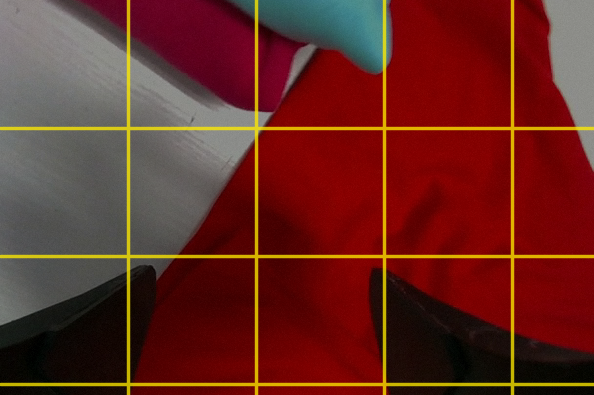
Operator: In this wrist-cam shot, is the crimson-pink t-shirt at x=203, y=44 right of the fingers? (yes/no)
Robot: no
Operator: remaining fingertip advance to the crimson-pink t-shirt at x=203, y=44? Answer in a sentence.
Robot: The forward distance from the fingertips along the gripper's axis to the crimson-pink t-shirt at x=203, y=44 is 43 mm.
